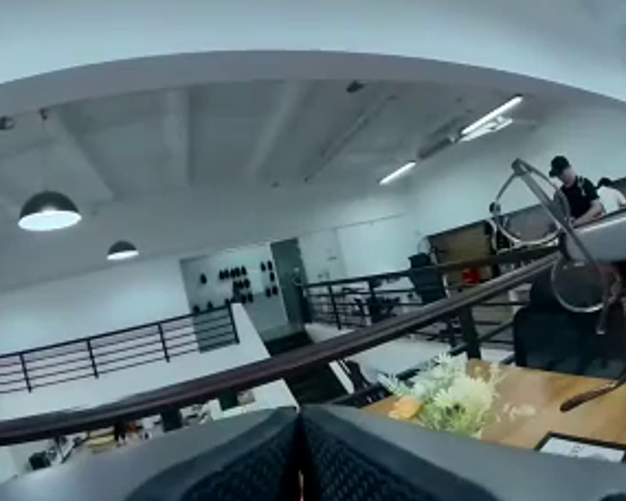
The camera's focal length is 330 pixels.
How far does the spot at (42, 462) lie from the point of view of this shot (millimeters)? 6281
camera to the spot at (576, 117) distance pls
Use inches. 183.0
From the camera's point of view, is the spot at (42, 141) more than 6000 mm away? No
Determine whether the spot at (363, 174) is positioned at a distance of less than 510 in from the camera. Yes
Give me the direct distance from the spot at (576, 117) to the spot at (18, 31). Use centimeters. 691.7
